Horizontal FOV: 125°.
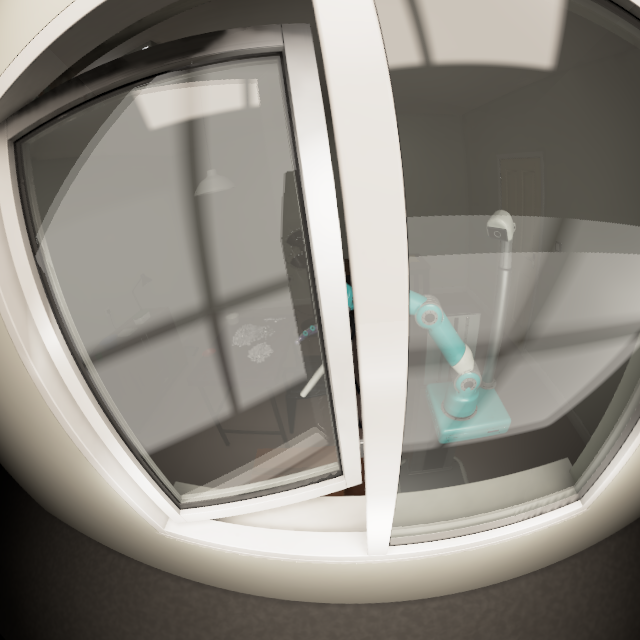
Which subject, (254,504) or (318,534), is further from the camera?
(254,504)

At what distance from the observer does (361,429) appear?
2166 mm

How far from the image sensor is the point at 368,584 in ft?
2.388

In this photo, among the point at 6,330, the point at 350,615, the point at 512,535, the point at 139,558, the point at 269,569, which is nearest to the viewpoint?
the point at 6,330

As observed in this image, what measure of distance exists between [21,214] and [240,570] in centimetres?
119.6

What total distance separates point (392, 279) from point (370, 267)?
0.022m

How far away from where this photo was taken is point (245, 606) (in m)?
1.003

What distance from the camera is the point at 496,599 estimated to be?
2.660 feet

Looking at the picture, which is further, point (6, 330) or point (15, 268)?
point (6, 330)

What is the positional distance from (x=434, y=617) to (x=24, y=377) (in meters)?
1.882

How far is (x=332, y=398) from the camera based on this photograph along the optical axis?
61.1cm

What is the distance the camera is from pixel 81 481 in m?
0.587

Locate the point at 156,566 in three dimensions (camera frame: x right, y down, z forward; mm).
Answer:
(-980, 1478, 1110)

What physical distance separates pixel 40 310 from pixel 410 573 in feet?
3.840

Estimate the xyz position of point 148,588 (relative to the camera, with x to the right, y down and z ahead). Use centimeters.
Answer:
(-104.9, 164.2, 101.7)

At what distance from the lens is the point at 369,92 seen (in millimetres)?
174

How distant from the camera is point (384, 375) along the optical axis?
28.8cm

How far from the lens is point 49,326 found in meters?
0.367

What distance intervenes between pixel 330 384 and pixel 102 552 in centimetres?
223.6

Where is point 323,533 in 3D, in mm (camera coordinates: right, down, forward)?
(9, 562, 628)

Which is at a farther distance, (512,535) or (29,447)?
(29,447)

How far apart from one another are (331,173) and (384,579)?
1140 mm

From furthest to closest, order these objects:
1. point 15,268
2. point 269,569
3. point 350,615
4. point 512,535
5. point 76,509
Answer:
1. point 350,615
2. point 76,509
3. point 269,569
4. point 512,535
5. point 15,268
